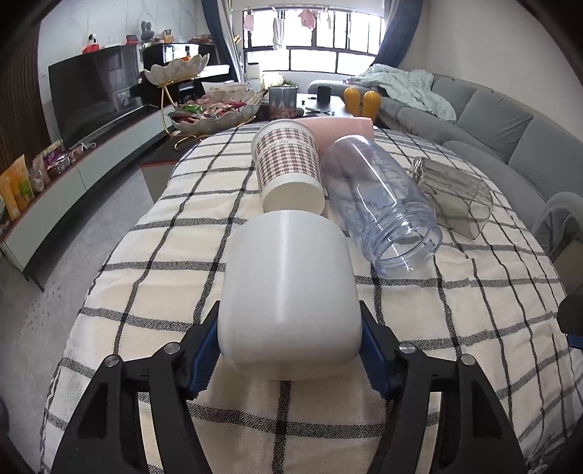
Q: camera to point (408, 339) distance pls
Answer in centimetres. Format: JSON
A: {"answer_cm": 11.9}
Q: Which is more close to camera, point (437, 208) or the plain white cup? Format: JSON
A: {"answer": "plain white cup"}
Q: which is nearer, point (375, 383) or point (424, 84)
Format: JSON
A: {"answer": "point (375, 383)"}
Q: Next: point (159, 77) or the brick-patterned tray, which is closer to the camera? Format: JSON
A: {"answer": null}
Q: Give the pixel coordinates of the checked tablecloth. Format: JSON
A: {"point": [164, 255]}
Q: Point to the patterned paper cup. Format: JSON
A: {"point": [290, 171]}
